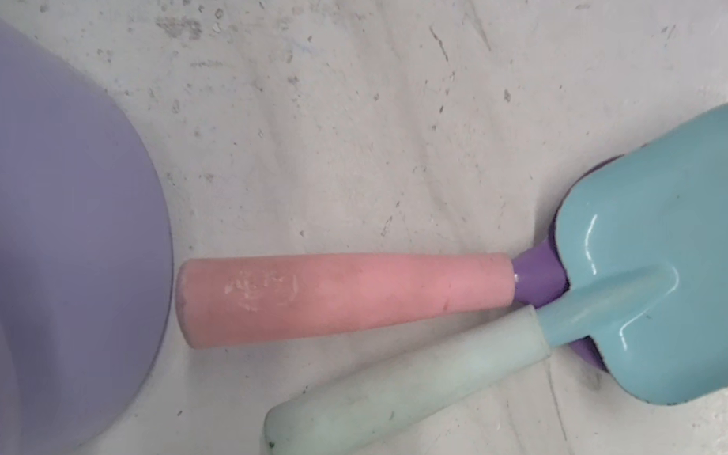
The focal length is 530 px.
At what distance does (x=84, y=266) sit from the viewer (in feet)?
0.52

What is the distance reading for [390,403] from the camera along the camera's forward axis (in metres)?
0.17

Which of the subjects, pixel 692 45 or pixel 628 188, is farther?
pixel 692 45

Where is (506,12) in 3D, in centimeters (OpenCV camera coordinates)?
(5.0, -6.8, 19.4)

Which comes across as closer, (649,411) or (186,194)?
(649,411)

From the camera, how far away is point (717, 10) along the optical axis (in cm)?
17.6

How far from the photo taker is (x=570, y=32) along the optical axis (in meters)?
0.19

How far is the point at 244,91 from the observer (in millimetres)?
216

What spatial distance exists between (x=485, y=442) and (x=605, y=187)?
0.09m

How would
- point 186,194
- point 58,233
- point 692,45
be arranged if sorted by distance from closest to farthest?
point 58,233
point 692,45
point 186,194

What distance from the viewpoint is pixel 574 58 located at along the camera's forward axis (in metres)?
0.19

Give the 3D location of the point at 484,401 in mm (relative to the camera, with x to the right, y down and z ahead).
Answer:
(43, 58, 179)

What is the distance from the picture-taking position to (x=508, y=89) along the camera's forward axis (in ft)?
0.62

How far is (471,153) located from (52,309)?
13.5 centimetres

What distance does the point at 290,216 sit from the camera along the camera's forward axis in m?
0.21

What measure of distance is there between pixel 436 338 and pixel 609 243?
6.5 centimetres

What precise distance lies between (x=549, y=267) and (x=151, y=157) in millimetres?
156

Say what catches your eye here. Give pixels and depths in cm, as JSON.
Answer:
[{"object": "bench", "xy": [452, 49], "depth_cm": 19.7}, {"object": "teal shovel", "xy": [722, 255], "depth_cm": 14.4}, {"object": "purple shovel", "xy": [347, 297], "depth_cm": 15.3}]
